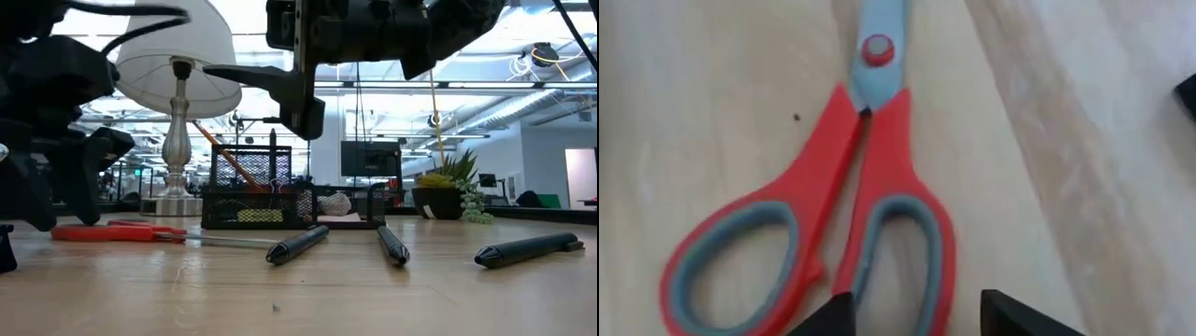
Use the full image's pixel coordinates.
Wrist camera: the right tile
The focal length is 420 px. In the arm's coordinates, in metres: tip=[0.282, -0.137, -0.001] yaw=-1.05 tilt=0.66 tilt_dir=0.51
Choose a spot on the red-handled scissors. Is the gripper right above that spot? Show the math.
Red-handled scissors: at (806, 196)
Where the gripper would land: (911, 308)
Error right in the picture ≈ -0.030 m
Error up in the picture ≈ 0.032 m
Picture right, in the arm's axes = (cos(yaw), sin(yaw)) = (cos(-1.05), sin(-1.05)) = (0.498, -0.867)
Picture up, in the arm's axes = (-sin(yaw), cos(yaw)) = (0.867, 0.498)
Move = error right × picture right + error up × picture up = -0.030 × (0.498, -0.867) + 0.032 × (0.867, 0.498) = (0.013, 0.042) m
Target = tip + move = (0.282, -0.137) + (0.013, 0.042) = (0.295, -0.095) m
Length of the move = √(0.013² + 0.042²) = 0.044 m
Lined up (within 0.02 m)? 0.044 ≥ 0.02, so no
